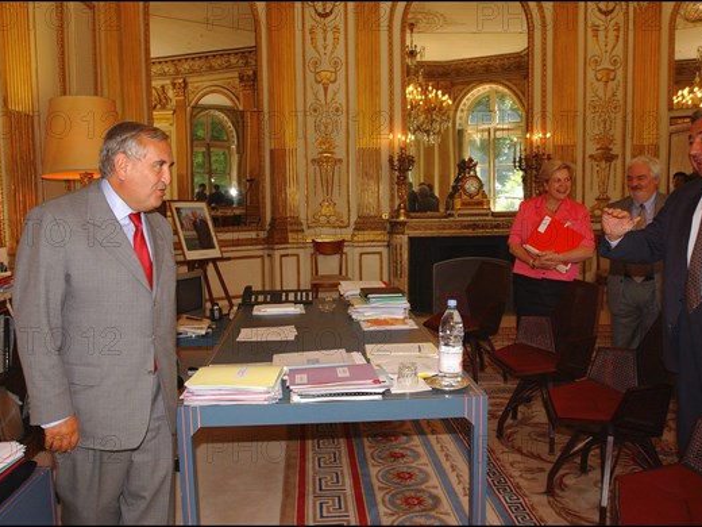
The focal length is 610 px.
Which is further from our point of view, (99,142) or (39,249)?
(99,142)

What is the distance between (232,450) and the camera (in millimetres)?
3466

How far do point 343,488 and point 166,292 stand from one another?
142 cm

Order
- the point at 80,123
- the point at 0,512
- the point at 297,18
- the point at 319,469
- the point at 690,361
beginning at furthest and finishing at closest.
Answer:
the point at 297,18 > the point at 80,123 > the point at 319,469 > the point at 690,361 > the point at 0,512

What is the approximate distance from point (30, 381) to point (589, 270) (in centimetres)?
725

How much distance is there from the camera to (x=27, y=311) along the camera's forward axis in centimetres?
178

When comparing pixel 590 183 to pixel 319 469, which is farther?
pixel 590 183

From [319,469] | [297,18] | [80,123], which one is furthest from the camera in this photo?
[297,18]

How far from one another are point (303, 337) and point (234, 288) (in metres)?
4.81

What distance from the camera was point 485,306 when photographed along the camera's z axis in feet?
15.8

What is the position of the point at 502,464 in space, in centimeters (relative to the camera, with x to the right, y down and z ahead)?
(82, 108, 331)

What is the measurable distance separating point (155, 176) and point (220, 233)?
18.6 feet

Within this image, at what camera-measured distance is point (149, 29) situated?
272 inches

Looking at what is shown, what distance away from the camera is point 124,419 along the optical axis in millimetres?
1929

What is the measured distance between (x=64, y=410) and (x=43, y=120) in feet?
10.7

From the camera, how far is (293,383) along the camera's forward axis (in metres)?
2.03

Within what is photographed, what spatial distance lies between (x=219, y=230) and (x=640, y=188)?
16.2 feet

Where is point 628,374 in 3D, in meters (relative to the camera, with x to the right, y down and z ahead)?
(1.38, 0.56, 3.07)

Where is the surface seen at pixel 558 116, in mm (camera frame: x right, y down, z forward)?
(2640, -1867, 7843)

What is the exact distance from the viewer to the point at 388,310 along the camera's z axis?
3.32 m

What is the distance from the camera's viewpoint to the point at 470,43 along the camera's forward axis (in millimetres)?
8017

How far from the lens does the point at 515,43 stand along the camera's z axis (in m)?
8.01

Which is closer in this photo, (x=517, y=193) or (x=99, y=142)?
(x=99, y=142)
